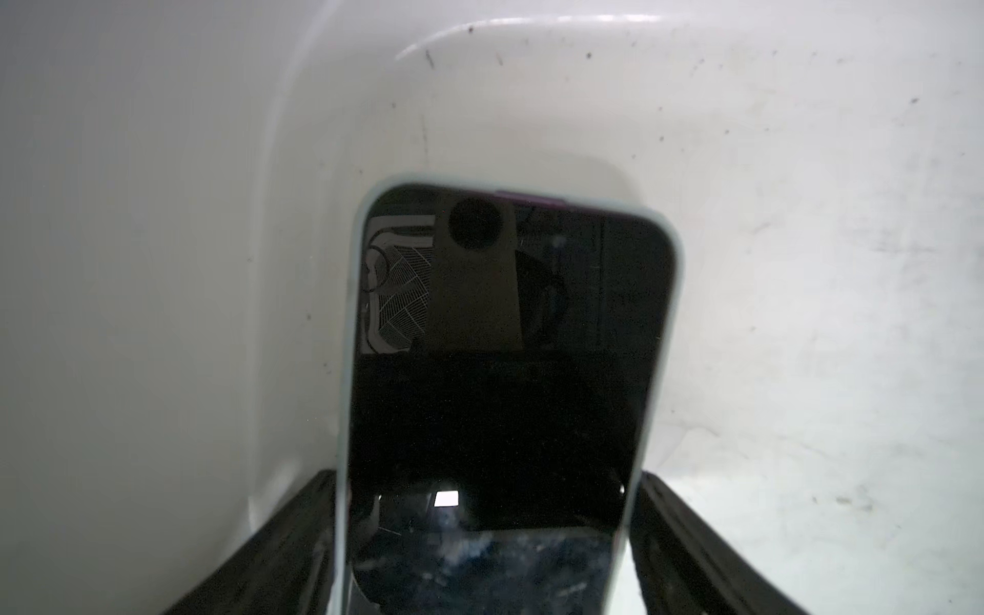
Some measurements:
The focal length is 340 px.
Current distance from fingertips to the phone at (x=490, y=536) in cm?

Roughly 1.4 cm

